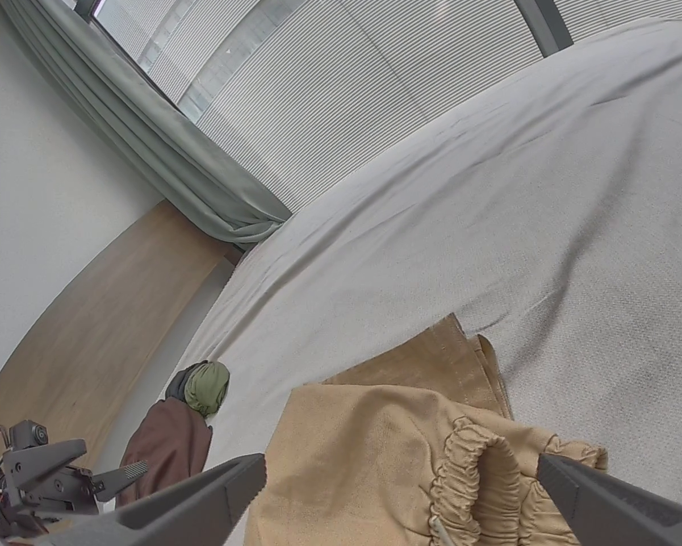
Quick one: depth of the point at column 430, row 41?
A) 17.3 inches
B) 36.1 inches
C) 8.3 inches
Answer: B)
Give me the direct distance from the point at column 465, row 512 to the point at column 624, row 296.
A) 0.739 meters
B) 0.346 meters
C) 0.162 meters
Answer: C)
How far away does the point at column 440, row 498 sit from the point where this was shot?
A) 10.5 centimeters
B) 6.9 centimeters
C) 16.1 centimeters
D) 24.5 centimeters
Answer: A)
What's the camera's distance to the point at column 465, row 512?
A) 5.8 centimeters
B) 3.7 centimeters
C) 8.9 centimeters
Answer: C)
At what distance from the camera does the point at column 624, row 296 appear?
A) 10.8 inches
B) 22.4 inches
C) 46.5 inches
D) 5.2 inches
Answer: D)
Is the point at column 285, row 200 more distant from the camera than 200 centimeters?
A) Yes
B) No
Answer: B)
